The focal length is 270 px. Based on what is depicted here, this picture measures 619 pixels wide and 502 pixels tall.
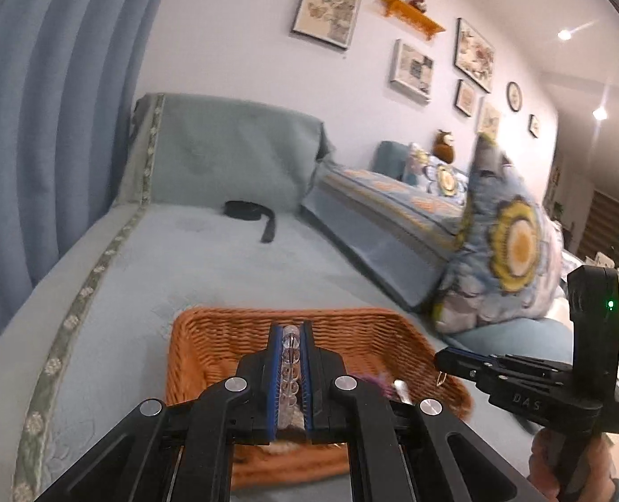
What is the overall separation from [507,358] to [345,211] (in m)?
0.734

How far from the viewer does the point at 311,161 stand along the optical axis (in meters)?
1.130

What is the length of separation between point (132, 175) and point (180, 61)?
1.862ft

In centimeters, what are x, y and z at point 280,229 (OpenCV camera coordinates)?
(-9.2, -6.9, 87.0)

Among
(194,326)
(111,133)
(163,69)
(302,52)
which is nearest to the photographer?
(194,326)

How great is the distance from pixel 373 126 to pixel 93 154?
130.6cm

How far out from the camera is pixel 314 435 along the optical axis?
0.064m

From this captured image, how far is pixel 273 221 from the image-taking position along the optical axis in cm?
92.8

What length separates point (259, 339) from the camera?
0.977 feet

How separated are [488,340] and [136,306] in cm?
59.8

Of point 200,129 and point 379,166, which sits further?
point 379,166

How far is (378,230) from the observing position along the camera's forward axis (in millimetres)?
719

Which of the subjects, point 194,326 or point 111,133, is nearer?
point 194,326

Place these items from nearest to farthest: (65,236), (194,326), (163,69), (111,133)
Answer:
(194,326) < (65,236) < (111,133) < (163,69)

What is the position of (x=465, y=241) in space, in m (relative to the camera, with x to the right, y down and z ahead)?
(0.285, -0.019, 0.443)

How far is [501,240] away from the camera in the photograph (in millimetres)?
399

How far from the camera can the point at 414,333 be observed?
323mm

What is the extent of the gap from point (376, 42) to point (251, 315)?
5.072 feet

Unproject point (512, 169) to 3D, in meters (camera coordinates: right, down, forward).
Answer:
(0.387, -0.157, 0.396)

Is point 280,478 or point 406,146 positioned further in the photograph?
point 406,146

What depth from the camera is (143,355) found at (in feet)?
0.853

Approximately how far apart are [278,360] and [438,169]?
1421 mm

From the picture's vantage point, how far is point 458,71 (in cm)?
136.4
